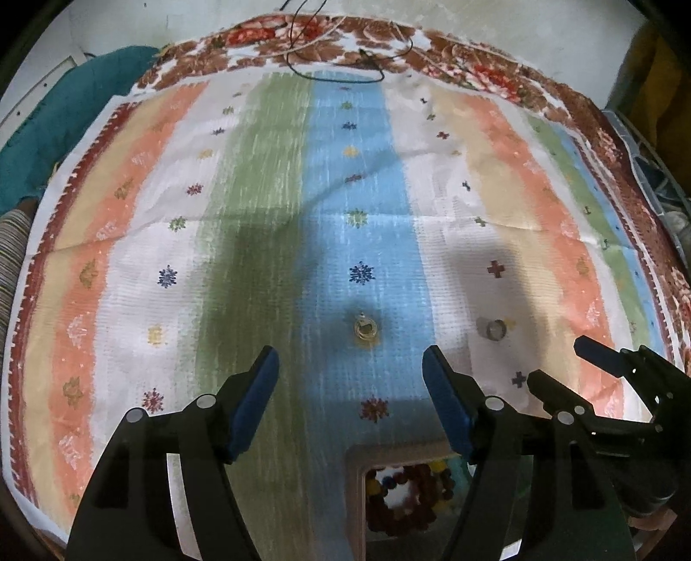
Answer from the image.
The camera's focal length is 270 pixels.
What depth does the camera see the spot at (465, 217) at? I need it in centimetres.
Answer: Somewhere near 27.4 cm.
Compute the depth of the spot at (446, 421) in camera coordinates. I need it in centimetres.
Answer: It's roughly 8.5 cm from the lens.
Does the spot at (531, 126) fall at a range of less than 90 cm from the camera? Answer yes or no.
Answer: yes
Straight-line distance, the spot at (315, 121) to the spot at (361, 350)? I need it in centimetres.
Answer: It comes to 31.3 cm.
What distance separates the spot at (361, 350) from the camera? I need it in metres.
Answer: Somewhere near 0.209 m.
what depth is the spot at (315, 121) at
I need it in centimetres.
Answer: Estimated at 32.4 cm.
